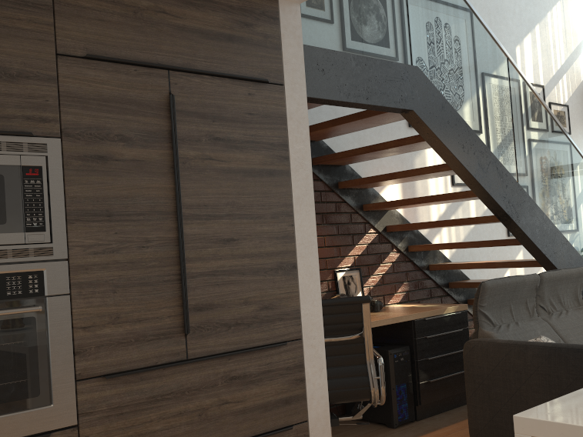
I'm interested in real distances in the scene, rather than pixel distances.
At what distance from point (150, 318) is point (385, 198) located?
3.26 meters

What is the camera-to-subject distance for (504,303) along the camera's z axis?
4.19m

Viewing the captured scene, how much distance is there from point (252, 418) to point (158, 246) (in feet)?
2.74

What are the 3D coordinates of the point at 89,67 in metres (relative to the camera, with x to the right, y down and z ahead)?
(-0.74, -0.55, 2.50)

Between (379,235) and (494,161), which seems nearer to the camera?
(494,161)

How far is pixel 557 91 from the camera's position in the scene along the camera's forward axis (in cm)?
750

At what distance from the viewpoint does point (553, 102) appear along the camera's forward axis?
7.38 meters

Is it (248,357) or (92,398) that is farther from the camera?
(248,357)

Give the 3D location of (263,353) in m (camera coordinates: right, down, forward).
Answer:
(-0.12, 0.58, 2.91)

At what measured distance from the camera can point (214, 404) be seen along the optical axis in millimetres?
2730

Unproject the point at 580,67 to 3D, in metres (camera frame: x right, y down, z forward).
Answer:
(3.35, -1.75, 7.88)

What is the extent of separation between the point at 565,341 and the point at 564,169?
1.45 m

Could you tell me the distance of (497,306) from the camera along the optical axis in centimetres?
415

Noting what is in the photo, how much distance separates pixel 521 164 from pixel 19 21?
349cm

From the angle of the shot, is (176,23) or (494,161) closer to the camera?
(176,23)

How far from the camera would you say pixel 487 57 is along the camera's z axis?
4568 millimetres

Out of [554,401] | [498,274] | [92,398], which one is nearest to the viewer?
[554,401]

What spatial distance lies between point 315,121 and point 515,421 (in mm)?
3788

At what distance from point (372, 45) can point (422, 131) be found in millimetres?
612

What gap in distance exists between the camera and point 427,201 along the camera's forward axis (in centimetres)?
484

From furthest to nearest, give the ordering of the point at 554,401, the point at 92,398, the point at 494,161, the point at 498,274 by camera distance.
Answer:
the point at 498,274 > the point at 494,161 > the point at 92,398 > the point at 554,401

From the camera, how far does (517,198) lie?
4587 millimetres

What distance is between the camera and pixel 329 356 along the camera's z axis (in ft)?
11.6
